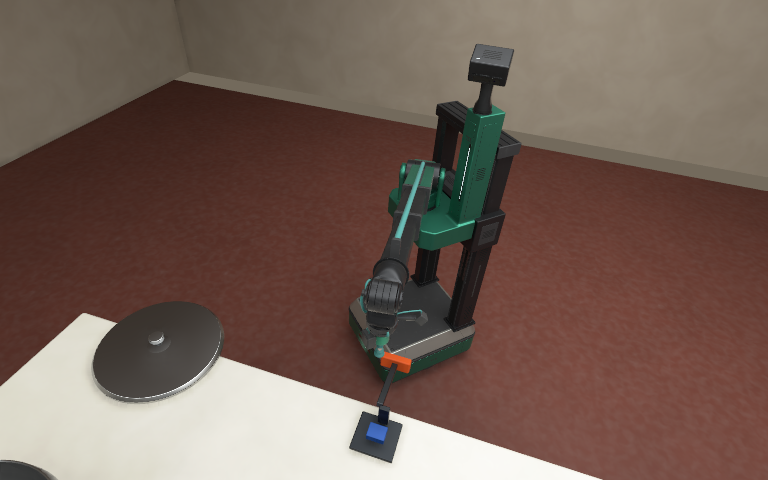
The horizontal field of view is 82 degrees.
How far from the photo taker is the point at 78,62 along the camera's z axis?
4086mm

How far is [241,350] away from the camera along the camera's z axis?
240.8cm

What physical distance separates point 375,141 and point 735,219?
125.81 inches

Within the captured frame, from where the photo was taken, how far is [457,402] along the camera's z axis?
2.243 meters

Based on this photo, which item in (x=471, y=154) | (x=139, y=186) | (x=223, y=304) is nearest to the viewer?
(x=471, y=154)

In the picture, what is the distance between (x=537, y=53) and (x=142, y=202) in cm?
373.8

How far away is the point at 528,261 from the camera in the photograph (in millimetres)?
3111

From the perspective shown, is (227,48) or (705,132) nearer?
(705,132)

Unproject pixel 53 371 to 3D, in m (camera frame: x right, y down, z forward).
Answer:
(-0.978, 0.389, 1.303)

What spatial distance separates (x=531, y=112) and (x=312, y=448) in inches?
166.78

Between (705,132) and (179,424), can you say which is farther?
(705,132)

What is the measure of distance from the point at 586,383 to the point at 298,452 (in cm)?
180.0

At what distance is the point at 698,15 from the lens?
3.676 meters

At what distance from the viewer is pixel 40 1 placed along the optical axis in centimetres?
364.6

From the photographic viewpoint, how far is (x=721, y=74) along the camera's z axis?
387.5 cm

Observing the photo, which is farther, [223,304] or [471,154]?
[223,304]

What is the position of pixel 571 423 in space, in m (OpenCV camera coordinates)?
(0.932, 0.912, 2.190)

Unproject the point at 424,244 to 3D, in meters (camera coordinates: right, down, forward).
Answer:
(0.163, 0.018, 1.770)

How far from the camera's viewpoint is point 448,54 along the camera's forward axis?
14.638 ft

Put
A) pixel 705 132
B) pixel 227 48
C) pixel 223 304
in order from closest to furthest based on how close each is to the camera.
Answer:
pixel 223 304 → pixel 705 132 → pixel 227 48

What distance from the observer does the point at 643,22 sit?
12.525 ft

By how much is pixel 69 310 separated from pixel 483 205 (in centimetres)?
241.5

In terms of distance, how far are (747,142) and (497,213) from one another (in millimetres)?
3814
